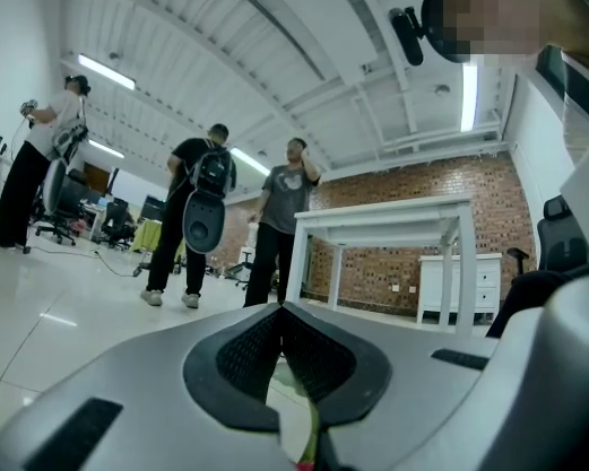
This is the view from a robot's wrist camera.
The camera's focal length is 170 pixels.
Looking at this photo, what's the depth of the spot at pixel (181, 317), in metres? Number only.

0.92

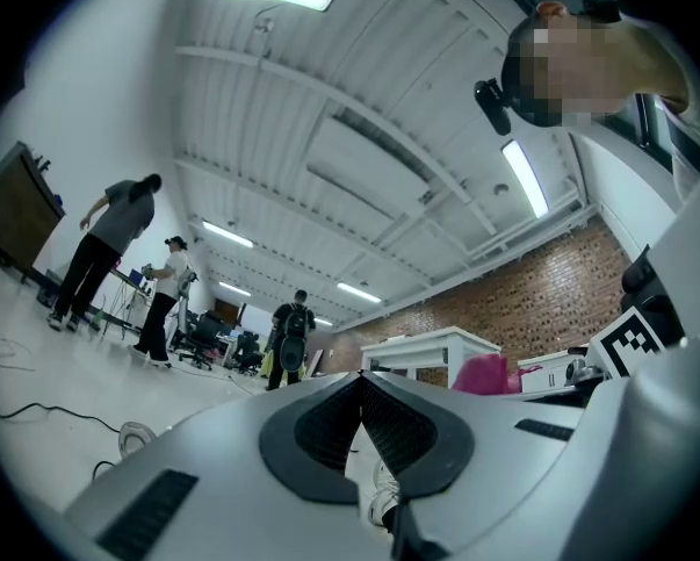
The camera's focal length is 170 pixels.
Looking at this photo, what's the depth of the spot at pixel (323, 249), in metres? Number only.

3.73

